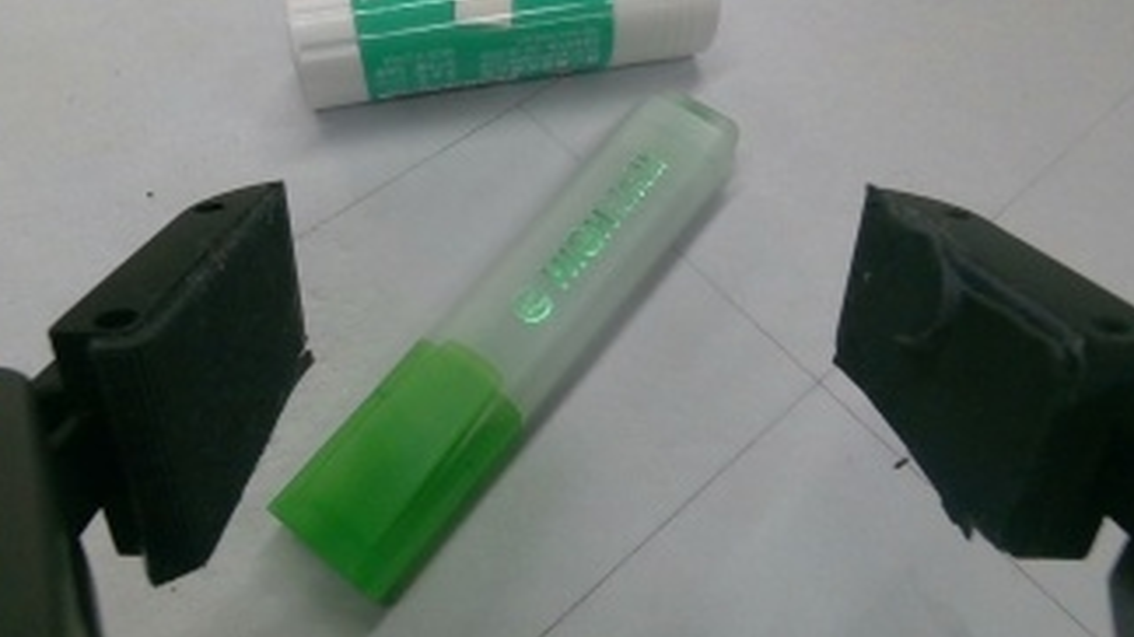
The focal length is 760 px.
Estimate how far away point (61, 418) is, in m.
0.073
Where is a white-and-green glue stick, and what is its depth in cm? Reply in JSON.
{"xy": [505, 19], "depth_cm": 16.5}
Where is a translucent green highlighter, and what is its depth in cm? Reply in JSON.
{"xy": [516, 344], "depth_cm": 13.7}
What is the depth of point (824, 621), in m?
0.127
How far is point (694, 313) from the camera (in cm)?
15.5
